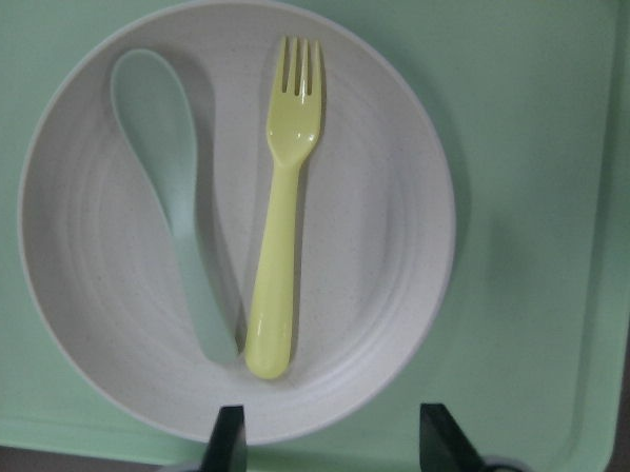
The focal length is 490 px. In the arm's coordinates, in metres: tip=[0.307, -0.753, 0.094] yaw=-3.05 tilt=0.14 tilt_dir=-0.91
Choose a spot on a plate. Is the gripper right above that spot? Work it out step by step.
Plate: at (375, 221)
Where the gripper would land: (333, 374)
Gap right in the picture ≈ 0.023 m
Gap up in the picture ≈ 0.074 m
Picture right, in the arm's axes = (cos(yaw), sin(yaw)) = (cos(-3.05), sin(-3.05)) = (-0.996, -0.091)
Picture up, in the arm's axes = (-sin(yaw), cos(yaw)) = (0.091, -0.996)
Move = gap right · picture right + gap up · picture up = 0.023 · (-0.996, -0.091) + 0.074 · (0.091, -0.996) = (-0.016, -0.076) m
New position = tip + move = (0.307, -0.753) + (-0.016, -0.076) = (0.291, -0.829) m
Distance to move = √((-0.016)² + (-0.076)²) = 0.078 m
Lined up (within 0.02 m)? 0.078 ≥ 0.02, so no
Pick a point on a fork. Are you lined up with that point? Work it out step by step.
Fork: at (294, 116)
Where the gripper would land: (333, 374)
Gap right in the picture ≈ -0.015 m
Gap up in the picture ≈ 0.125 m
Picture right, in the arm's axes = (cos(yaw), sin(yaw)) = (cos(-3.05), sin(-3.05)) = (-0.996, -0.091)
Picture up, in the arm's axes = (-sin(yaw), cos(yaw)) = (0.091, -0.996)
Move = gap right · picture right + gap up · picture up = -0.015 · (-0.996, -0.091) + 0.125 · (0.091, -0.996) = (0.026, -0.123) m
New position = tip + move = (0.307, -0.753) + (0.026, -0.123) = (0.333, -0.876) m
Distance to move = √(0.026² + (-0.123)²) = 0.126 m
Lined up (within 0.02 m)? 0.126 ≥ 0.02, so no
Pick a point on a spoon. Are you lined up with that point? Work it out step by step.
Spoon: at (151, 105)
Where the gripper would land: (333, 374)
Gap right in the picture ≈ -0.082 m
Gap up in the picture ≈ 0.131 m
Picture right, in the arm's axes = (cos(yaw), sin(yaw)) = (cos(-3.05), sin(-3.05)) = (-0.996, -0.091)
Picture up, in the arm's axes = (-sin(yaw), cos(yaw)) = (0.091, -0.996)
Move = gap right · picture right + gap up · picture up = -0.082 · (-0.996, -0.091) + 0.131 · (0.091, -0.996) = (0.094, -0.123) m
New position = tip + move = (0.307, -0.753) + (0.094, -0.123) = (0.401, -0.876) m
Distance to move = √(0.094² + (-0.123)²) = 0.155 m
Lined up (within 0.02 m)? 0.155 ≥ 0.02, so no
